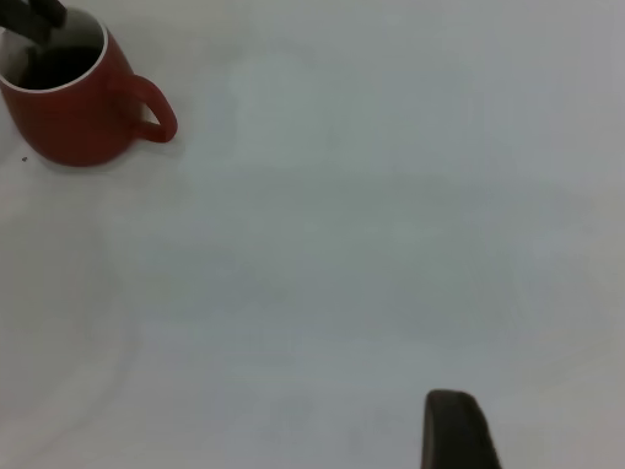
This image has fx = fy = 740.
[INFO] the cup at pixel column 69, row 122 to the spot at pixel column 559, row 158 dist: 0.359 meters
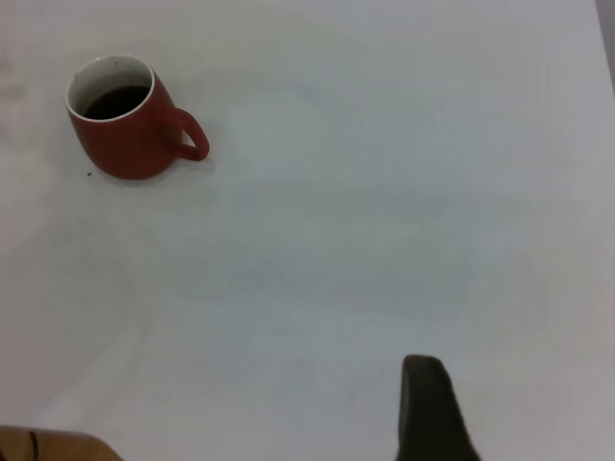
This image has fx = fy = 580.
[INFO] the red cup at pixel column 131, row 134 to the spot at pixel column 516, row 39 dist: 0.425 meters
